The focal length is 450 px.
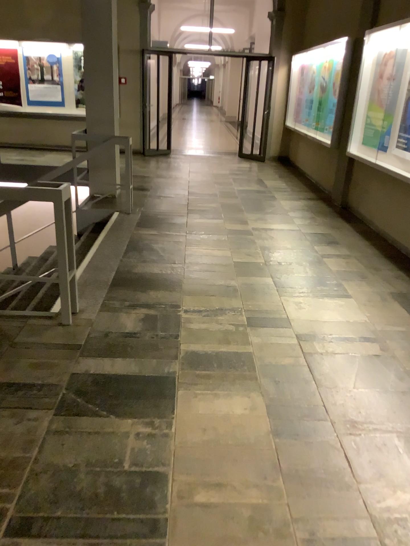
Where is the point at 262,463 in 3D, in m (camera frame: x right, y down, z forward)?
(0.25, 0.84, 1.94)

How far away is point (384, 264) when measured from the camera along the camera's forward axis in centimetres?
440

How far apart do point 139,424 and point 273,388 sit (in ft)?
2.48

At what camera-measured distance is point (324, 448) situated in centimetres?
204

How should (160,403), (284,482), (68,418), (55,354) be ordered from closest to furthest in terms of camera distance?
1. (284,482)
2. (68,418)
3. (160,403)
4. (55,354)

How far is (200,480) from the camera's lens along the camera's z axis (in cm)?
184

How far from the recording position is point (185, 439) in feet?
6.74

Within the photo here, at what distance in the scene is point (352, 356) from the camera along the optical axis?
2.80 m

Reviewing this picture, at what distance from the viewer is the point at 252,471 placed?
6.22ft

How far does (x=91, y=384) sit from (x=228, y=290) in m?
1.51

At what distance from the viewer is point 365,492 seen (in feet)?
5.97

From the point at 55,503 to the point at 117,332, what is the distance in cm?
131

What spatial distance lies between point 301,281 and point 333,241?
4.24ft

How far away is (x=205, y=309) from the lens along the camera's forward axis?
3279 millimetres

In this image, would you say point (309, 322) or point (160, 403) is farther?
point (309, 322)

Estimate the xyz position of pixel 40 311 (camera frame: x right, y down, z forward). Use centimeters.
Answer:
(-132, 36, 363)

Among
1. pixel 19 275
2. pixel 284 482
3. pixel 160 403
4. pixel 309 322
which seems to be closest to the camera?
pixel 284 482

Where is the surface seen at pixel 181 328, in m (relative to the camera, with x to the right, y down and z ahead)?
(-0.15, 0.41, 3.00)

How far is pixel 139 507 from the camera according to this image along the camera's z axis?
1714mm

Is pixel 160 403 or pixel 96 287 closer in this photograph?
pixel 160 403

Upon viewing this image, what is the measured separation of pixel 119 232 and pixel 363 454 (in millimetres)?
3499

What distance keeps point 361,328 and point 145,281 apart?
1.70m
